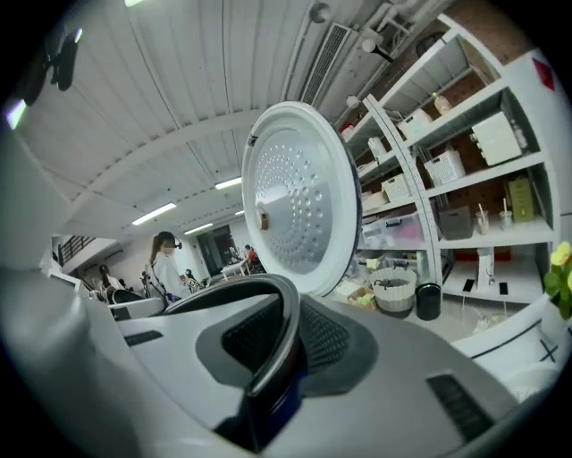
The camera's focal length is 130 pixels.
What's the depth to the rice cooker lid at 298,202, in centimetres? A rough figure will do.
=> 14
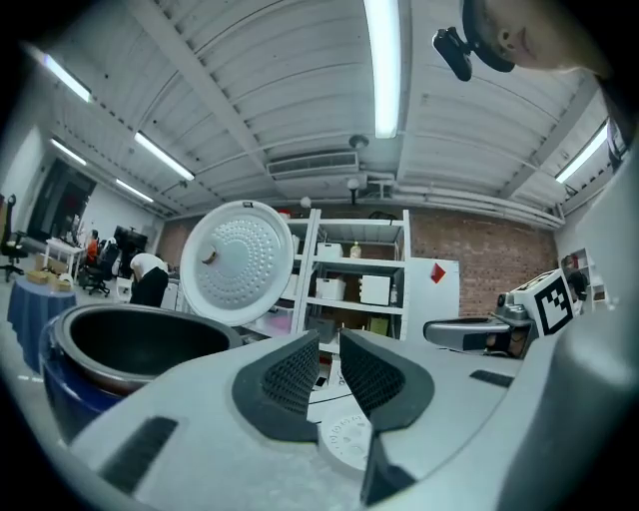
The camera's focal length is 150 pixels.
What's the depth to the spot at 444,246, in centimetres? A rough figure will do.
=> 183
